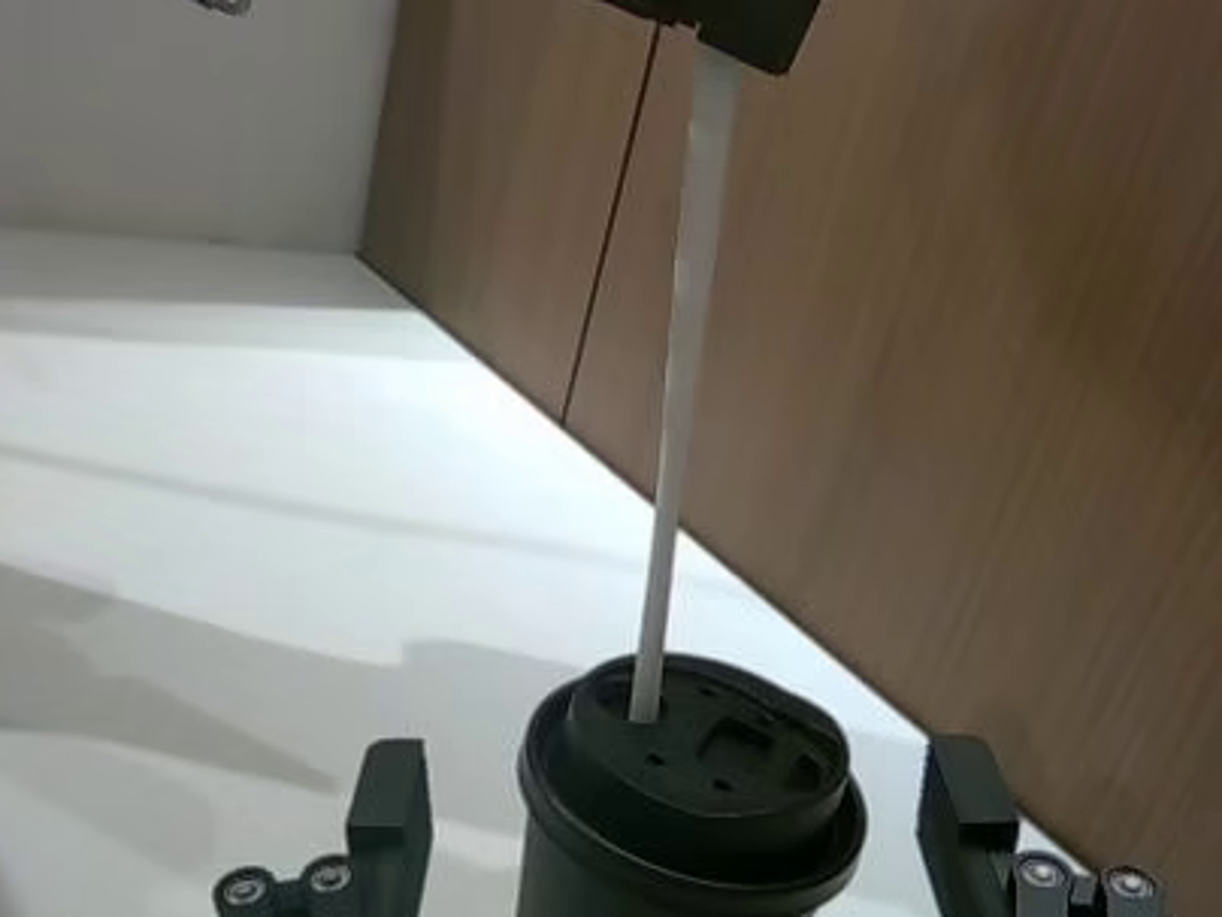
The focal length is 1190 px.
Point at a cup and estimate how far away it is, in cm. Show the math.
Location: (688, 845)
Opposite edges: (524, 840), (856, 854)
Apparent size = sqrt((856 - 524)^2 + (854 - 840)^2) = 332 px
Physical size: about 8.0 cm
Depth = focal length * physical size / apparent size = 1190 * 8.0 / 332 = 28.7 cm
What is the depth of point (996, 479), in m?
0.504
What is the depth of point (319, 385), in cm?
74.1
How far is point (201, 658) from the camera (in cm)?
46.1
